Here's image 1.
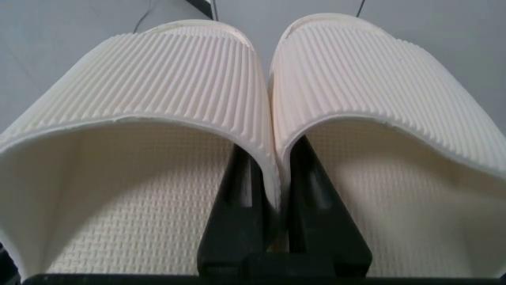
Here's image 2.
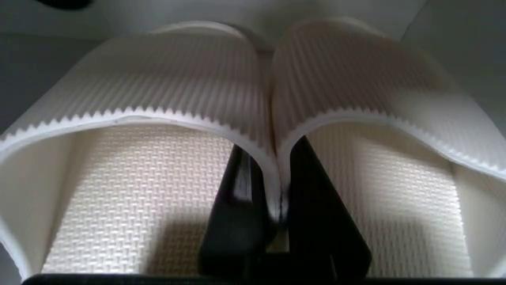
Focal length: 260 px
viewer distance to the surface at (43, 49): 19 centimeters
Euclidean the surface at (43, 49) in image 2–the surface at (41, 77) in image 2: 3 centimeters
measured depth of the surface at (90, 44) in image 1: 115 centimeters
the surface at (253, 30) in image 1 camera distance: 50 centimeters
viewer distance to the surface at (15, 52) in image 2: 19 centimeters
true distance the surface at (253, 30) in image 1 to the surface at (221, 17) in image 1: 9 centimeters
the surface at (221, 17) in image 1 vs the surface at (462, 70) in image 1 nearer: The surface at (462, 70) in image 1
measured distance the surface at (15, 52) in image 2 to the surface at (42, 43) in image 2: 2 centimeters
